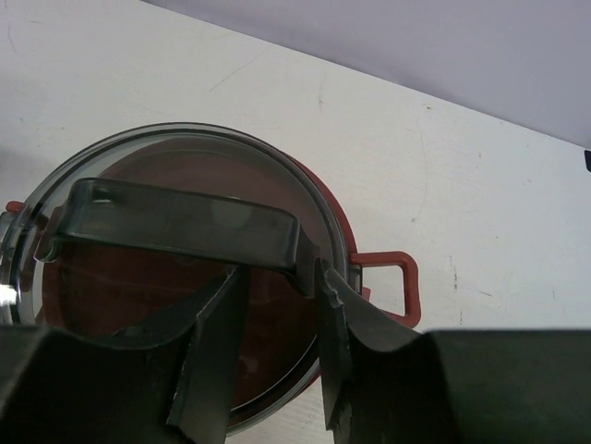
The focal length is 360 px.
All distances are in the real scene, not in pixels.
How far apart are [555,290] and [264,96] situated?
360 millimetres

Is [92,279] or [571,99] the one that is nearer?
[92,279]

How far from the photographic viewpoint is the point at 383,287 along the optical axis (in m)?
0.33

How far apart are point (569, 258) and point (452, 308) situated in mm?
157

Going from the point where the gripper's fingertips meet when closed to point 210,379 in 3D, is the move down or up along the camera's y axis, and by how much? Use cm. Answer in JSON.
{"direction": "down", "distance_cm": 1.7}

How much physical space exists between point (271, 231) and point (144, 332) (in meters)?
0.06

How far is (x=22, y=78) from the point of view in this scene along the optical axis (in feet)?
1.16

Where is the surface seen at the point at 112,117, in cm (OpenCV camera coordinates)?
(-18.0, -10.7, 35.1)

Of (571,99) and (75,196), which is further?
(571,99)

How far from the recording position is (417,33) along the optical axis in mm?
389

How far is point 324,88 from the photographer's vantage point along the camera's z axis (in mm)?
414

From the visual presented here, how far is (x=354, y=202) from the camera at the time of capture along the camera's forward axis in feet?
1.18

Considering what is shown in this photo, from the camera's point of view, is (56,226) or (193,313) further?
(56,226)

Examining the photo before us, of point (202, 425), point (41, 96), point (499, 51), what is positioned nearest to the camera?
point (202, 425)

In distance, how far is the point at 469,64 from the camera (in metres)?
0.40

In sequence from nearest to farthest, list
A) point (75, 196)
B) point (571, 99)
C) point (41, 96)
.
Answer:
point (75, 196) → point (41, 96) → point (571, 99)

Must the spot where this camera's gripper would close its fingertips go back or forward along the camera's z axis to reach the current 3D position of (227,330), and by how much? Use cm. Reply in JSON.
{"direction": "back", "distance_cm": 4.8}

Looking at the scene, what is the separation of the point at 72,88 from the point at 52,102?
0.02 meters

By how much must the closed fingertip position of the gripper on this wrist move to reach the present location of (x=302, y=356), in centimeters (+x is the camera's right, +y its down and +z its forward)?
(0.9, 3.8, 0.3)

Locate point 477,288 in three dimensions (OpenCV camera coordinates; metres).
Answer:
(0.174, 0.058, 0.343)

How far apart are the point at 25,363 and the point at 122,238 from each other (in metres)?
0.09

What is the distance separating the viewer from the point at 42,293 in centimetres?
14.3

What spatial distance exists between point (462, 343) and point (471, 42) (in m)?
0.44

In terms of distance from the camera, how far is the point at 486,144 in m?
0.42

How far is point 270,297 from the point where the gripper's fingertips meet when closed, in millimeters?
16

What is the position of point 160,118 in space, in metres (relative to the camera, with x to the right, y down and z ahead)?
(-0.136, -0.109, 0.360)

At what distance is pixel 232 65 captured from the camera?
405 millimetres
